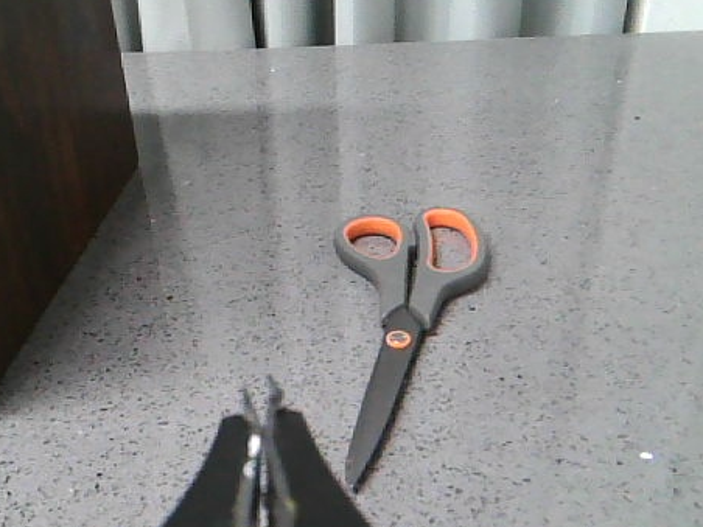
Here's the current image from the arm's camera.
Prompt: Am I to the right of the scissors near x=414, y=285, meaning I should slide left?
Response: no

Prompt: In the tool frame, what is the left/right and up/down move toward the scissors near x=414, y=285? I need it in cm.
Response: 7.6 right, then 6.8 down

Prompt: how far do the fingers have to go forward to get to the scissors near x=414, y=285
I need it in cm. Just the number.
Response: 23.7

